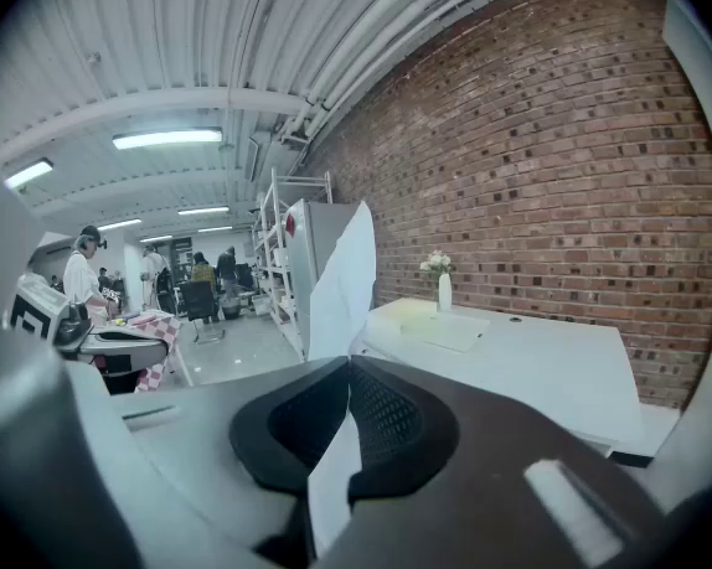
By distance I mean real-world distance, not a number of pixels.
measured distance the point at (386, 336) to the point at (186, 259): 551 cm
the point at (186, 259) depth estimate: 384 cm
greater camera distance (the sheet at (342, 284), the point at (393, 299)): The point at (393, 299)
